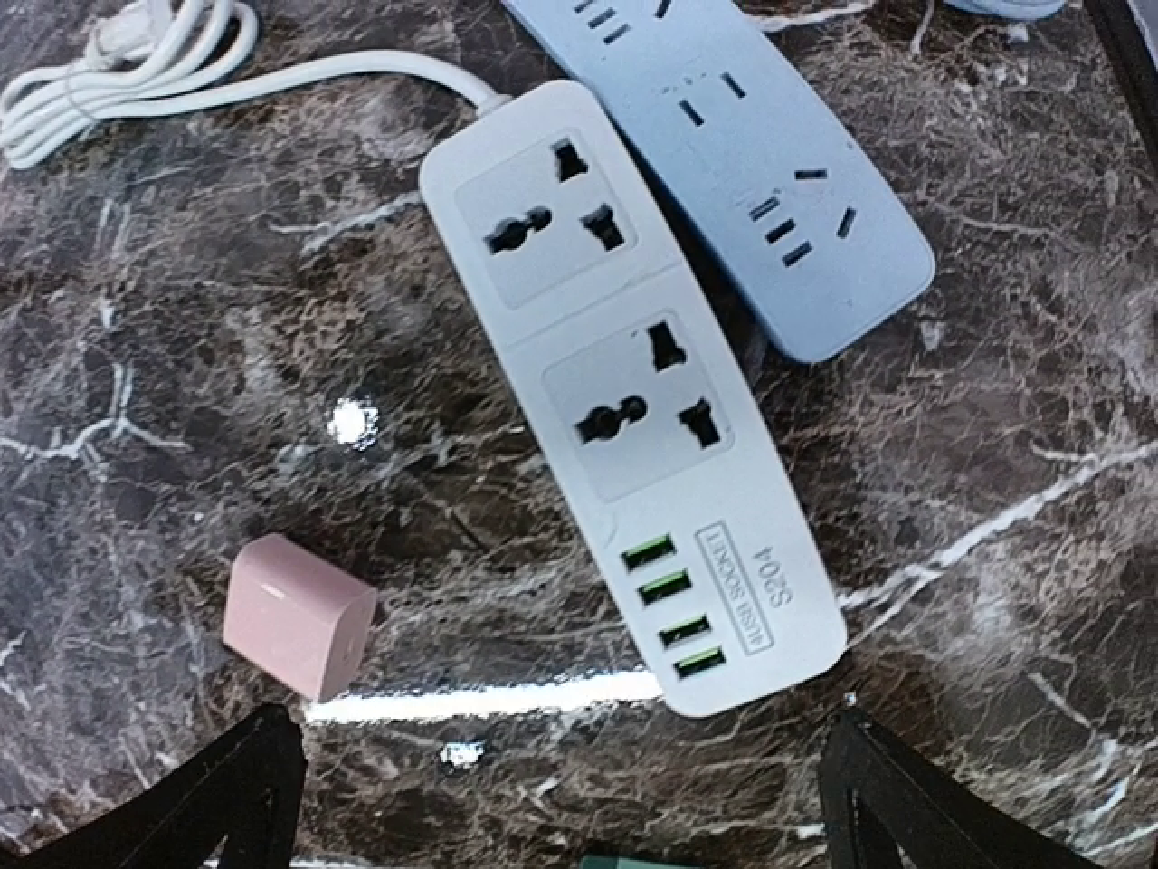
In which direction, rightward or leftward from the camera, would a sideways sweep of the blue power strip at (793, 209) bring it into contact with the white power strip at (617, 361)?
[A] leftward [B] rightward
[A]
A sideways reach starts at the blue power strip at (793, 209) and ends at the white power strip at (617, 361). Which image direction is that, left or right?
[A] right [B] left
[B]
